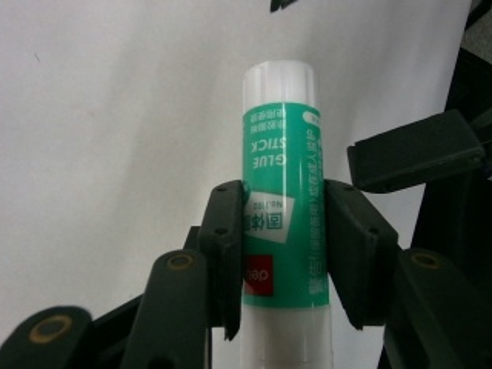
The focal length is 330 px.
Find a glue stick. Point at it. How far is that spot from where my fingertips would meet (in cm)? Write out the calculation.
Where the fingertips would meet: at (283, 206), depth ~ 11.4 cm
Glue stick: at (283, 191), depth ~ 7.7 cm
Ahead = object depth - fingertip depth = 7.7 - 11.4 = -3.7 cm
Right of the fingertips ~ -0.3 cm
Down from the fingertips ~ -0.6 cm
Straight-line distance = sqrt(ahead**2 + right**2 + down**2) = sqrt((-3.7)**2 + (-0.3)**2 + (-0.6)**2) = 3.8 cm
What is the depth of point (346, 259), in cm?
7.4
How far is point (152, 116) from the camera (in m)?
0.169
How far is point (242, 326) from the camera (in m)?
0.081
